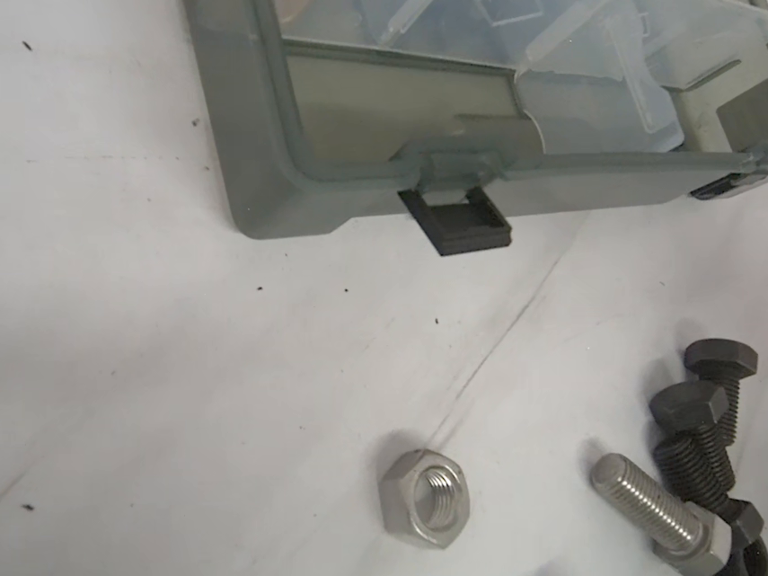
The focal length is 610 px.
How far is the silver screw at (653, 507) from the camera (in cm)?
20.8
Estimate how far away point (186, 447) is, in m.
0.154
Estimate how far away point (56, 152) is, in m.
0.156
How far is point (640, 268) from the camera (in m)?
0.275
